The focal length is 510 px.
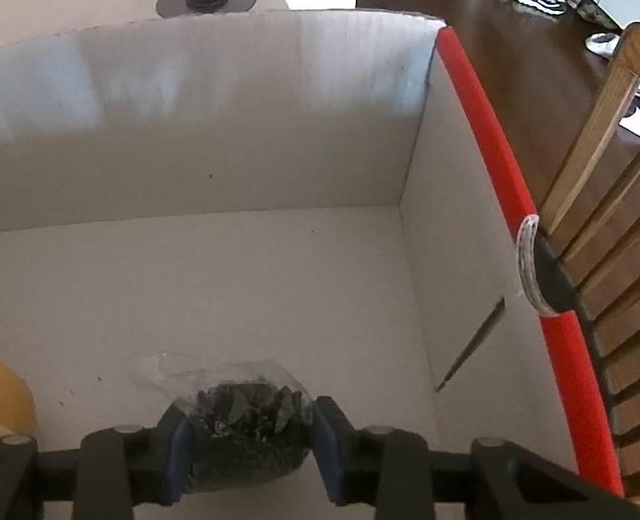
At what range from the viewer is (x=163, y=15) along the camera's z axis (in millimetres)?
365

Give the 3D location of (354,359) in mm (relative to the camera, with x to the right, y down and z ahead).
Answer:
(15, 42, 215)

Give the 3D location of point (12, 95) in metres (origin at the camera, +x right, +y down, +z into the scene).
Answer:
(-0.122, -0.069, 0.173)

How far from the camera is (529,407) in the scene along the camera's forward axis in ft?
0.40

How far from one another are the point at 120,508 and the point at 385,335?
0.17 meters

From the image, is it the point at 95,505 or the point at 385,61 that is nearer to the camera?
the point at 95,505

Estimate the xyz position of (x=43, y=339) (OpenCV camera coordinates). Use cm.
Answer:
(-12.5, 3.6, 20.6)

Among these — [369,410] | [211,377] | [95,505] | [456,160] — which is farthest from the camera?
[369,410]

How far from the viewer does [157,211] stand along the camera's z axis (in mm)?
244

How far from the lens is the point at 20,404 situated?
0.15 m

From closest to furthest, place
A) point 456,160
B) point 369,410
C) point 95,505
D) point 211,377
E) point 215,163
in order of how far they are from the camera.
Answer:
point 95,505 < point 211,377 < point 456,160 < point 369,410 < point 215,163

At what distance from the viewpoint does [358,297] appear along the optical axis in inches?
9.09

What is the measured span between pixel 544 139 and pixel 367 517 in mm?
1560

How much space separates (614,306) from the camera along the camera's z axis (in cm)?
56.2

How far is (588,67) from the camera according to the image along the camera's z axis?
5.827 feet

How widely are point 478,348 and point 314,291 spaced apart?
90 mm

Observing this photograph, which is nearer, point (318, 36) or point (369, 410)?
point (318, 36)

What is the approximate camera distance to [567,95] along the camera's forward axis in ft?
5.38

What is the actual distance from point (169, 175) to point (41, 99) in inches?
2.73

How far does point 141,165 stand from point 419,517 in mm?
197

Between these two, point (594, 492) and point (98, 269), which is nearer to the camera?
point (594, 492)

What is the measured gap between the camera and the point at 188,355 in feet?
0.69

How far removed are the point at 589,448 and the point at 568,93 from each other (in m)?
1.89
